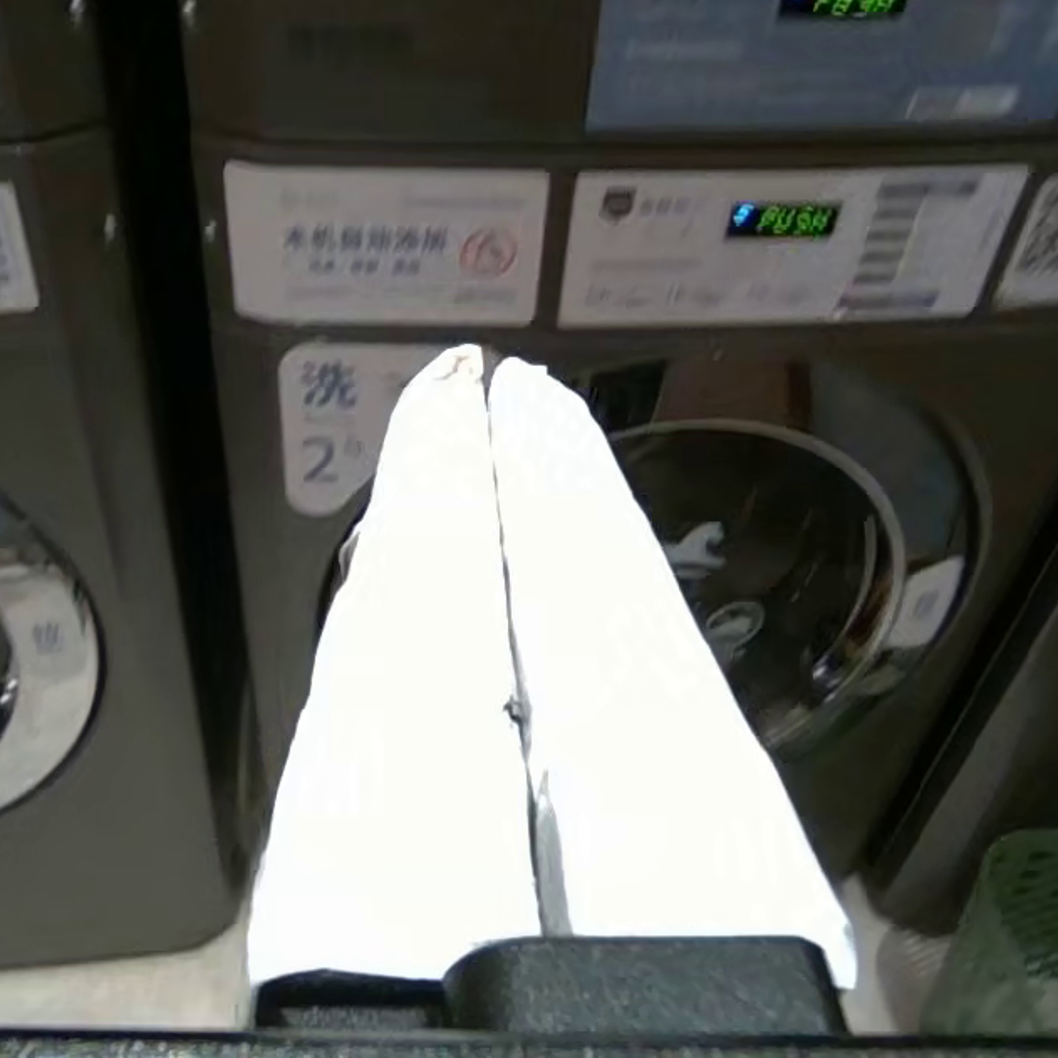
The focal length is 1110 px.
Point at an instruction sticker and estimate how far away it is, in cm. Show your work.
Position in the image: (364, 247)
Endpoints: (228, 240), (541, 249)
Size in the image = sqrt((541 - 228)**2 + (249 - 240)**2) = 313 px
Physical size ~ 19.7 cm
Depth = focal length * physical size / size in the image = 1110 * 19.7 / 313 = 69.9 cm
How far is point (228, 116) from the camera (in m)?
0.645
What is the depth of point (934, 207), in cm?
68.9
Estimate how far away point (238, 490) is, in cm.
85.5
